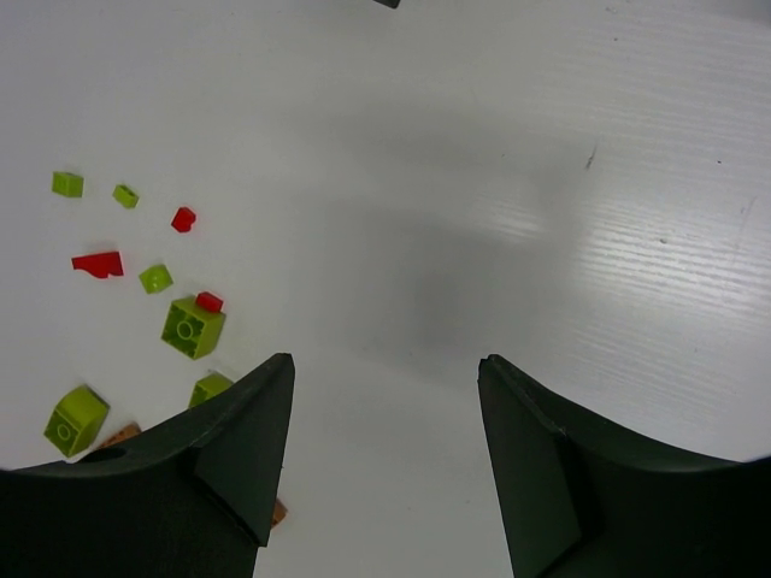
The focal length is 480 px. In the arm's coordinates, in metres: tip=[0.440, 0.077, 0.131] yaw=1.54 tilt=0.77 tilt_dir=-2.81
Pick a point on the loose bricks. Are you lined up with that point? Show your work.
Loose bricks: pixel (193, 325)
Spot straight below the gripper: (466, 297)
Gap right in the picture ≈ -0.185 m
Gap up in the picture ≈ -0.026 m
Picture right, in the arm's axes = (cos(yaw), sin(yaw)) = (cos(1.54), sin(1.54)) = (0.031, 1.000)
Picture up, in the arm's axes = (-sin(yaw), cos(yaw)) = (-1.000, 0.031)
Move = gap right × picture right + gap up × picture up = -0.185 × (0.031, 1.000) + (-0.026) × (-1.000, 0.031) = (0.020, -0.186) m
Target = tip + move = (0.440, 0.077) + (0.020, -0.186) = (0.460, -0.109) m
Distance to move = √(0.020² + (-0.186)²) = 0.187 m
Lined up (within 0.02 m)? 0.187 ≥ 0.02, so no
